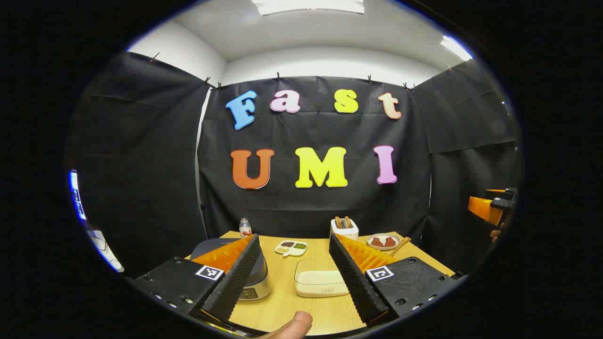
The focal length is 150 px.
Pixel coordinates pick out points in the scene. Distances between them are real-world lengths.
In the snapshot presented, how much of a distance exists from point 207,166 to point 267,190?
49.0 cm

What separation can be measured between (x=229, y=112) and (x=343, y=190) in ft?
3.337

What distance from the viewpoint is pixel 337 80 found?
37.73 inches

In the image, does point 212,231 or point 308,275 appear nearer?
point 308,275

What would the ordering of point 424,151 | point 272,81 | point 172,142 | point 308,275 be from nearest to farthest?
point 308,275, point 172,142, point 424,151, point 272,81

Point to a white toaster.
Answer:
(344, 230)

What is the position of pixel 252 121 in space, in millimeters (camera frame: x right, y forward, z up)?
(-339, 956, 380)

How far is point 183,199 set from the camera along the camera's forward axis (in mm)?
764

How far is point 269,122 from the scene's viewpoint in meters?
0.946

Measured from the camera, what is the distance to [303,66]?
3.383 ft

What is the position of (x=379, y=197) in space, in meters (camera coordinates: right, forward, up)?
(0.508, 0.876, -0.204)

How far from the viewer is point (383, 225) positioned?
0.858 m

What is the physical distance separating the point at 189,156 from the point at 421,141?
1666 mm

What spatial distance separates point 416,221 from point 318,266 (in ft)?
2.668

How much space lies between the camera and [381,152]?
0.877 metres

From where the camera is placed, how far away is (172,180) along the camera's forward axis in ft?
2.297

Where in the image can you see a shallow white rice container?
(320,278)

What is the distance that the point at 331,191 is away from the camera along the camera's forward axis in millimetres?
908

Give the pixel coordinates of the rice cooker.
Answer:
[258, 279]

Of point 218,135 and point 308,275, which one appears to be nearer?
point 308,275
